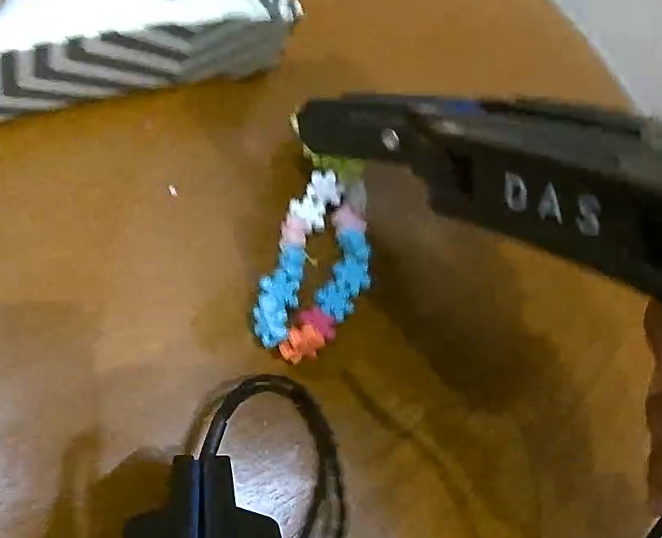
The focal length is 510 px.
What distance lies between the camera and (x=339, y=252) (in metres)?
0.181

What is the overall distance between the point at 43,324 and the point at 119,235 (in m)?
0.037

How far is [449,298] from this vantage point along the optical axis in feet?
0.653

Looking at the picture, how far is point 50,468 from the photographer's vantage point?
0.112 m

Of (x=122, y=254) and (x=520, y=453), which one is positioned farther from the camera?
(x=520, y=453)

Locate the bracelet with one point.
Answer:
[315,272]

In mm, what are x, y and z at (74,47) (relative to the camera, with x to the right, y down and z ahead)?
(-71, -69, 127)

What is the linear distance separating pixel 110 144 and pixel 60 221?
3.4cm

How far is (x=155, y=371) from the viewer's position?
5.36 inches

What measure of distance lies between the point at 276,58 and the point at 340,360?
11.9 cm

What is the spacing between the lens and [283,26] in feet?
0.565

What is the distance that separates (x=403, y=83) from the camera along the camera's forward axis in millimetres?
243

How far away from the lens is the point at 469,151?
0.289ft

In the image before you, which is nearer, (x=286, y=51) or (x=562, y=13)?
(x=286, y=51)

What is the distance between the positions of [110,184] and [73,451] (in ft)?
0.278

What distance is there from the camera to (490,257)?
22.0 centimetres

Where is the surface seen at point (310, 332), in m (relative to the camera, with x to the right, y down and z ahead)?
(-0.006, 0.019, 0.157)

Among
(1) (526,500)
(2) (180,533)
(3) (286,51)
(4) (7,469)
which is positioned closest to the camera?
(2) (180,533)
